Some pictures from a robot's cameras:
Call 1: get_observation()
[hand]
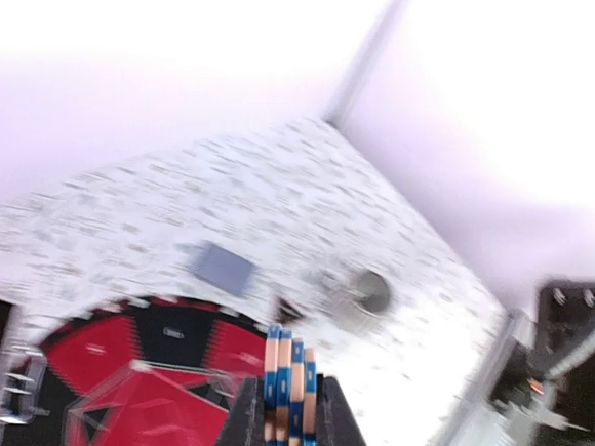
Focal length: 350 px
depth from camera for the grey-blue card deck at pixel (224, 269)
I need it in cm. Approximately 53.2 centimeters.
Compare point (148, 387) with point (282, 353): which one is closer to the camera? Point (282, 353).
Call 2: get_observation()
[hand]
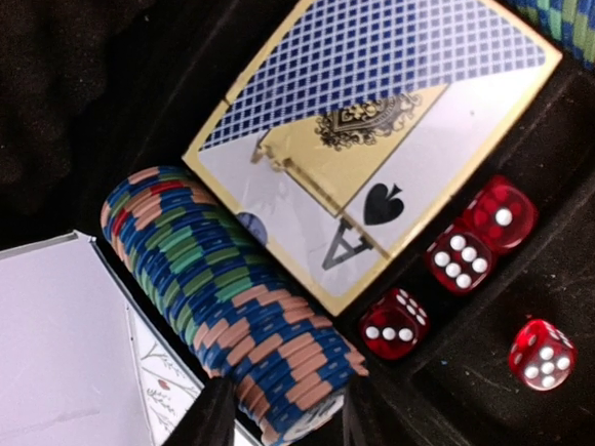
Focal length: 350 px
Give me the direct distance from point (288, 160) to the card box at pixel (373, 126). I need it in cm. Approximately 2.3 centimeters.
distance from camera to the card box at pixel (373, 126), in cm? Approximately 8.1 centimeters.
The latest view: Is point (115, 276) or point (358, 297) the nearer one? Point (358, 297).
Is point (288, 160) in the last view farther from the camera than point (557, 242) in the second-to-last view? No.
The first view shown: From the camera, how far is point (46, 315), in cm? Approximately 37.6 centimeters.
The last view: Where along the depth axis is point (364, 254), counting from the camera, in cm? Approximately 8.4 centimeters.
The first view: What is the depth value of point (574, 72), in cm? Approximately 50.2 centimeters.
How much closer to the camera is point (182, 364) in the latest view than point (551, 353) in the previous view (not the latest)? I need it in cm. 2.2 centimeters.
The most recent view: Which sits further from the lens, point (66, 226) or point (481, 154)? Point (66, 226).
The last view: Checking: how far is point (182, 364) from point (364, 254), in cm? Approximately 7.5 centimeters.
